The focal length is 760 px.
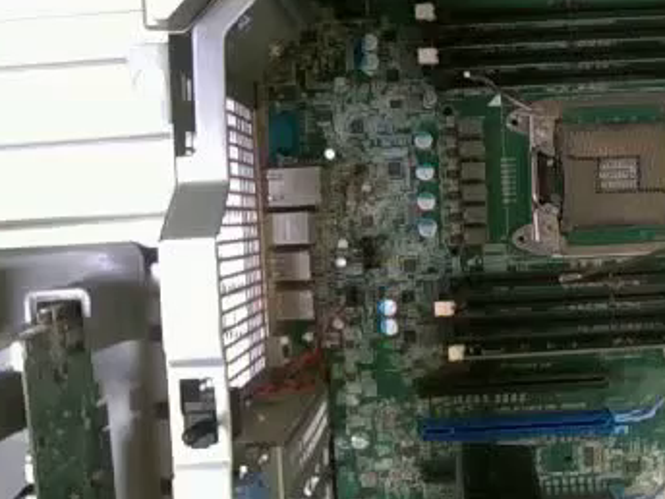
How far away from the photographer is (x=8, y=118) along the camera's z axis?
409 mm

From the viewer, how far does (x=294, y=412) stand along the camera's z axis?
11.80 inches

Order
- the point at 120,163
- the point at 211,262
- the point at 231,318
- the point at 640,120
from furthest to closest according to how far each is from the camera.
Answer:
the point at 120,163 > the point at 640,120 > the point at 231,318 > the point at 211,262

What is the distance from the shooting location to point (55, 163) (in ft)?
1.33

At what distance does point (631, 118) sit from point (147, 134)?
23.9 cm

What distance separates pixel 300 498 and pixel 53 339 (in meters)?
0.13

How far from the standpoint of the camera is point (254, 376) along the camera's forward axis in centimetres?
30.3

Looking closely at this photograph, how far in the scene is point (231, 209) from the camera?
0.909ft

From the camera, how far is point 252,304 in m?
0.31

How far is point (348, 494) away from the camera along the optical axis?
0.37 meters

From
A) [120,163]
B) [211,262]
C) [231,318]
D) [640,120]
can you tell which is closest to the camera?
[211,262]

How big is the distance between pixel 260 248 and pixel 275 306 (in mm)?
34

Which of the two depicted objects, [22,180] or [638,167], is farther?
[22,180]

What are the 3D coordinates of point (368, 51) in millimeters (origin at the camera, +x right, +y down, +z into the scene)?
(17, -92, 354)

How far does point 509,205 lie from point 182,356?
187 mm

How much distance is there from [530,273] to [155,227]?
0.19 meters

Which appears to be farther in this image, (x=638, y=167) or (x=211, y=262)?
(x=638, y=167)

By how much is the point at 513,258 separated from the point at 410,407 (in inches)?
3.39

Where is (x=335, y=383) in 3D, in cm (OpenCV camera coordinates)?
(0.2, 6.4, 36.8)

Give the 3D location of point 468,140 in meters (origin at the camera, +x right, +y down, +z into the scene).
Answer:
(0.064, -0.051, 0.351)

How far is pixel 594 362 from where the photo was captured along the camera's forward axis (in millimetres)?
348

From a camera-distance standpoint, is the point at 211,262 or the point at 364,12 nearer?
the point at 211,262

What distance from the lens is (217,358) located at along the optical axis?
0.22 metres
